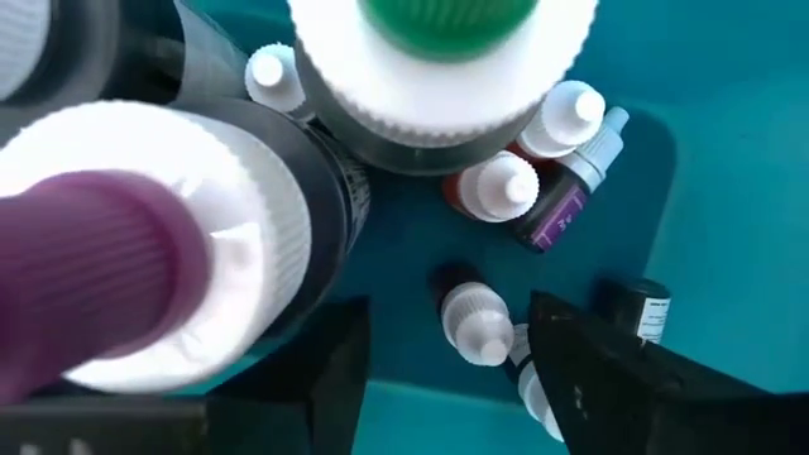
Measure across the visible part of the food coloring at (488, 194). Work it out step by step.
Physical size ≈ 1.9 cm
Edge pixels: (461, 209), (535, 171)
Size in pixels = sqrt((535 - 461)^2 + (209 - 171)^2) = 83 px
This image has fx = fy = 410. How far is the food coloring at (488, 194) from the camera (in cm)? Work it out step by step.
Depth = focal length * physical size / size in pixels = 410 * 1.9 / 83 = 9.4 cm
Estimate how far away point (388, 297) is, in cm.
12.7
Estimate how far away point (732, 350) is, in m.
0.134
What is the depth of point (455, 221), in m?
0.122
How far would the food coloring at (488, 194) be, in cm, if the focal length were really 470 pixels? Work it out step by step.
Depth = focal length * physical size / size in pixels = 470 * 1.9 / 83 = 10.8 cm
